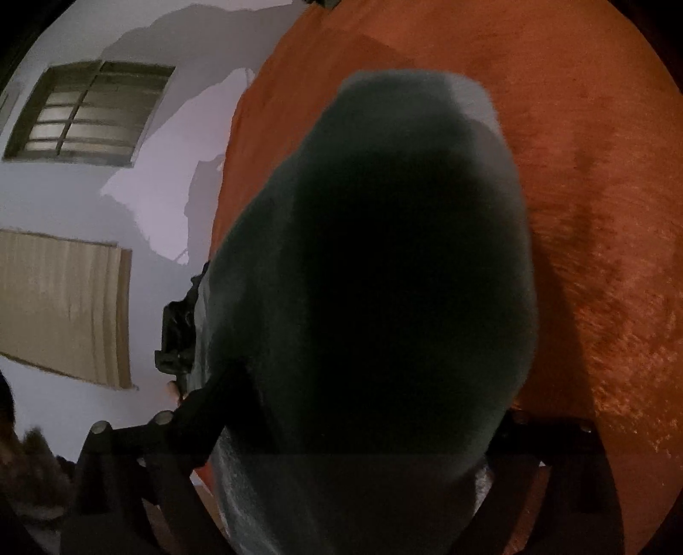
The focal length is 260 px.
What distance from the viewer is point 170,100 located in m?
0.745

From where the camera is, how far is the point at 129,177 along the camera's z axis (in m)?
0.732

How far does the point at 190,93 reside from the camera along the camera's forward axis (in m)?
0.786
